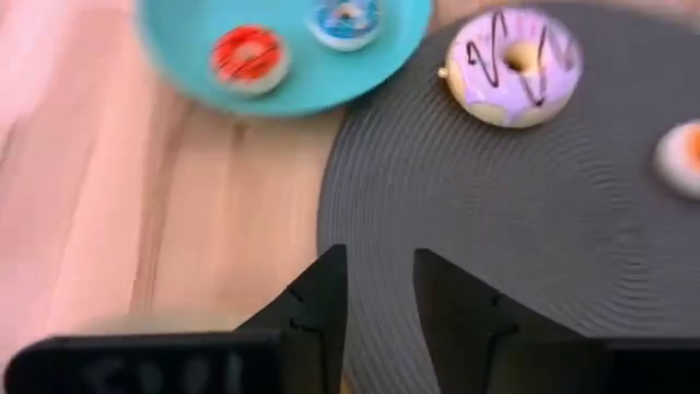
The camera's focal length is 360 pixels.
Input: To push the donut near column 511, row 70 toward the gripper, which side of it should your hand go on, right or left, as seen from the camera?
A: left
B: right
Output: B
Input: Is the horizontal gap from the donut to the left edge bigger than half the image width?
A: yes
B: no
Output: A
